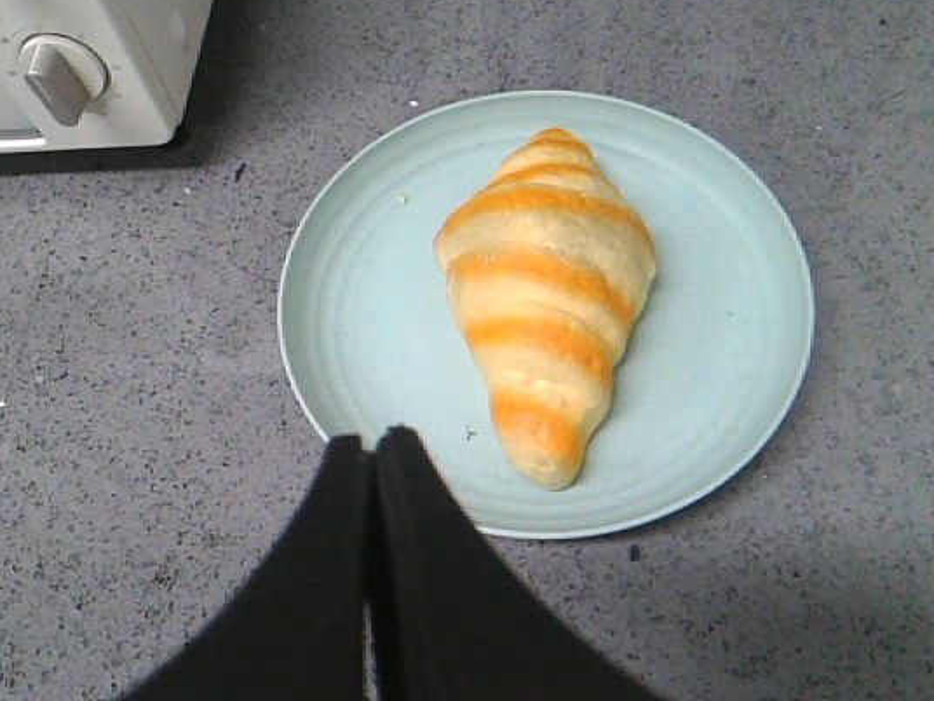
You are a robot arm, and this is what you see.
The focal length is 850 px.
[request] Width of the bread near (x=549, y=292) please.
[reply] About 7.6 cm.
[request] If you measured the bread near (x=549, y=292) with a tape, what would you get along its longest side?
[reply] I make the bread near (x=549, y=292) about 11.3 cm.
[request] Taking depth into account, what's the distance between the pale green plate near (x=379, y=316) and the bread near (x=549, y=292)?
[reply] I get 8.2 cm.
